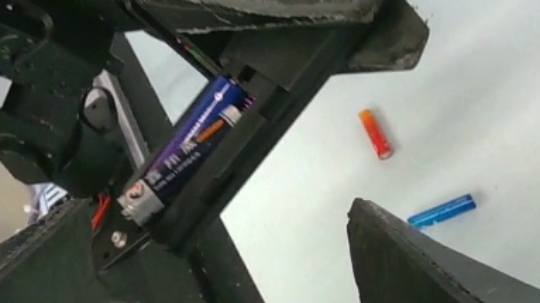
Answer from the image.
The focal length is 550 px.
Q1. Suppose a calibration error shifted a marker from the battery at x=165, y=179 to the small blue cylinder at x=463, y=205. In which direction is the shift, right or left?
A1. Right

Q2. Suppose a hand passes sideways just in front of the lens, blocking the small blue cylinder at x=463, y=205 later than the battery at x=165, y=179. From which side, right or left, did it enter?
A2. Left

Q3. If the rule is 'grab the battery at x=165, y=179 unless it is farther from the camera than the small blue cylinder at x=463, y=205', should the battery at x=165, y=179 be grabbed?
A3. Yes

